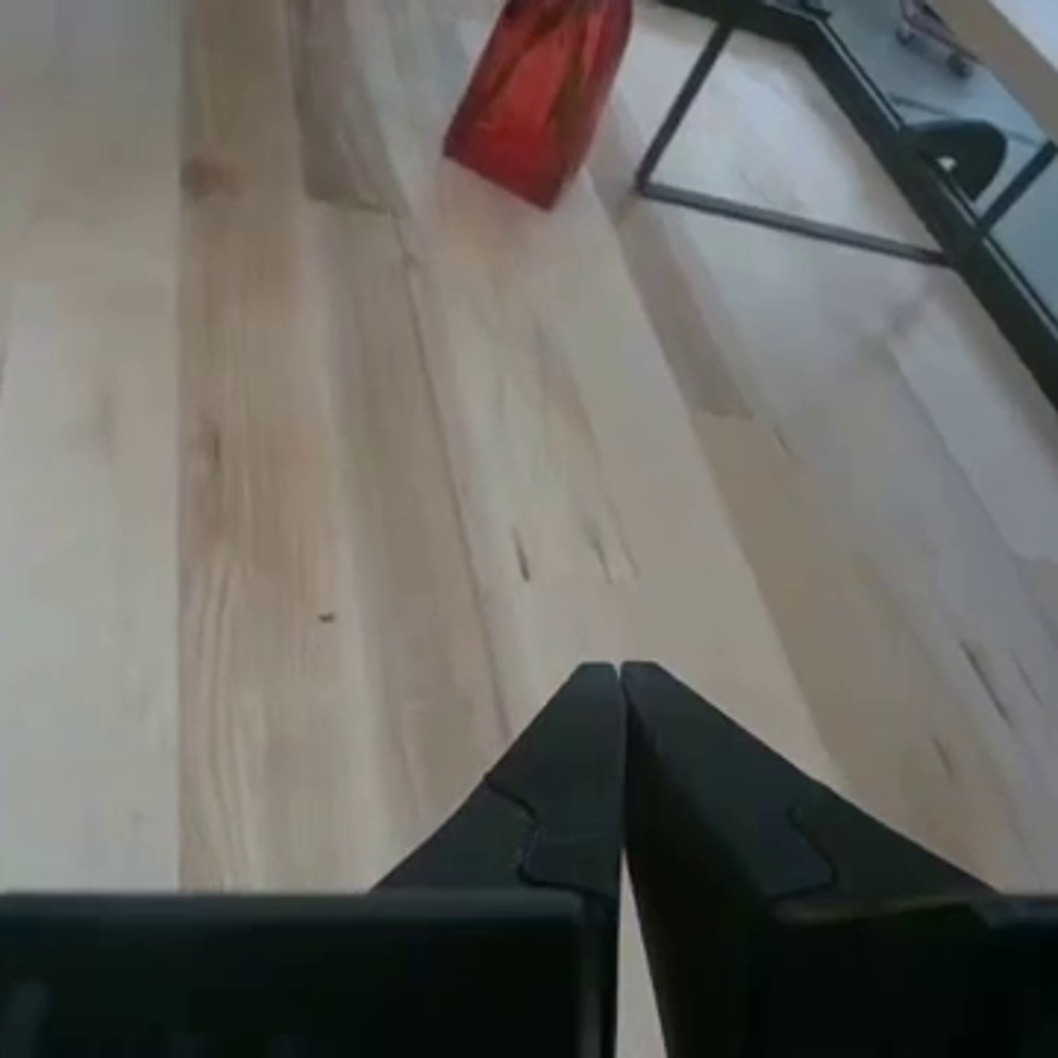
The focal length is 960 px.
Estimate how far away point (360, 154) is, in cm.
37.2
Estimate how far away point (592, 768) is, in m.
0.08
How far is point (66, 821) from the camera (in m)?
0.19
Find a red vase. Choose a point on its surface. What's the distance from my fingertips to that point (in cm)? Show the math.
Where the fingertips would meet: pixel (619, 696), depth ≈ 10.9 cm
Red vase: pixel (527, 119), depth ≈ 37.7 cm
Ahead = object depth - fingertip depth = 37.7 - 10.9 = 26.8 cm
Right of the fingertips ≈ -1.0 cm
Down from the fingertips ≈ -18.3 cm
Total distance = √(ahead² + right² + down²) = √(26.8² + (-1.0)² + (-18.3)²) = 32.5 cm
